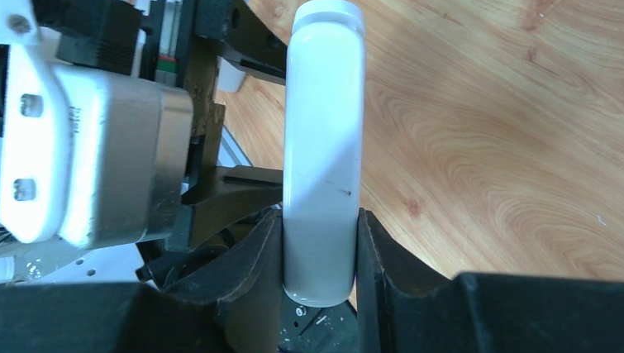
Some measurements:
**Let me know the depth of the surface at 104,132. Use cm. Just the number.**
7.7

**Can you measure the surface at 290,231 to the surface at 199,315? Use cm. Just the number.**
7.8

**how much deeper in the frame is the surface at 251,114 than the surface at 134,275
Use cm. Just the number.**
16.4

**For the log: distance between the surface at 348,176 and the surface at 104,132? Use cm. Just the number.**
7.5

